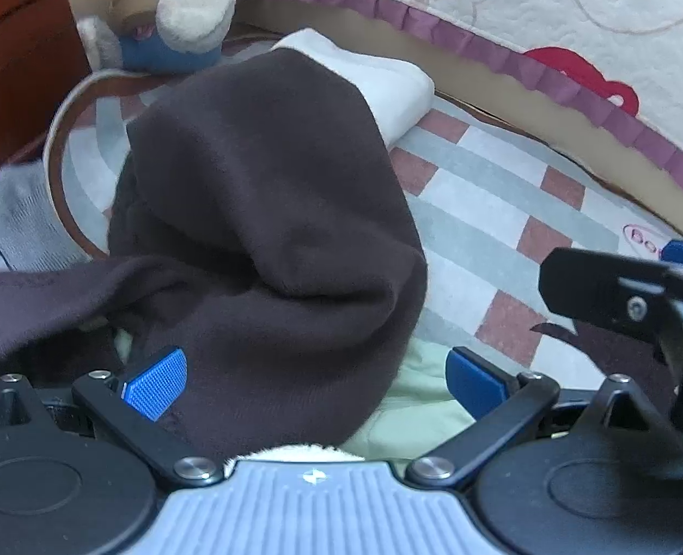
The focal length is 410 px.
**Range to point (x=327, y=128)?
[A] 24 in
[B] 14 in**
B

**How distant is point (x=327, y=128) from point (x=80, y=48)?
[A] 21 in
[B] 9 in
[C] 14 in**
C

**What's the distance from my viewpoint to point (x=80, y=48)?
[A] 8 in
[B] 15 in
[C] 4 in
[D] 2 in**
B

